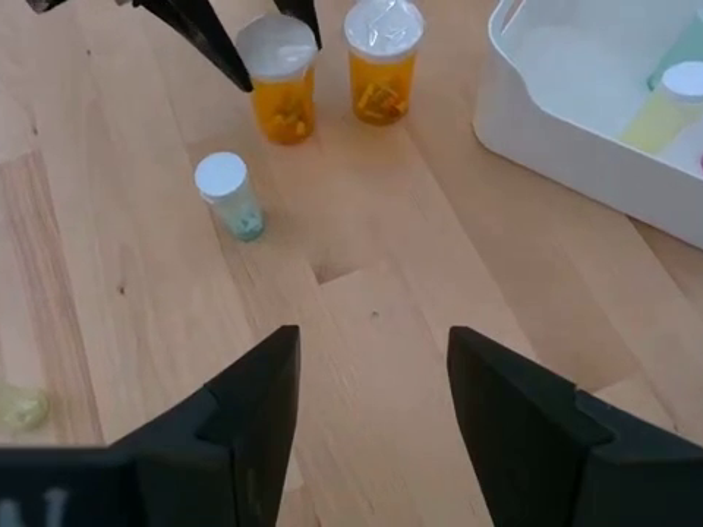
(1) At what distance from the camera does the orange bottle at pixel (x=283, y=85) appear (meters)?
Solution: 0.267 m
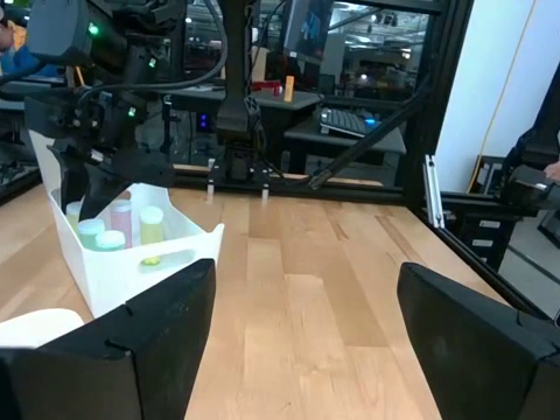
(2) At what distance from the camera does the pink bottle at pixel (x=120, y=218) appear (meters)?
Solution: 0.459 m
